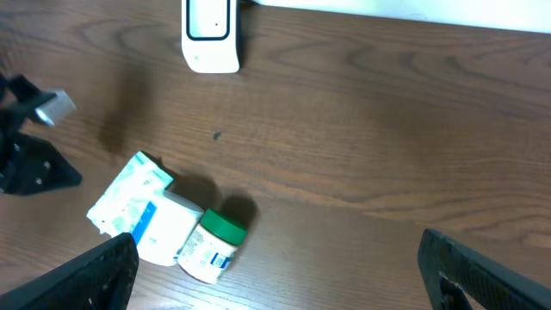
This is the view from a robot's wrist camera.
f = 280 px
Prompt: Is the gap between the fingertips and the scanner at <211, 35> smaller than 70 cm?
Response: Yes.

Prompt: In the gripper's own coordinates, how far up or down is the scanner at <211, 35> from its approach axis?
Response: 5.8 cm up.

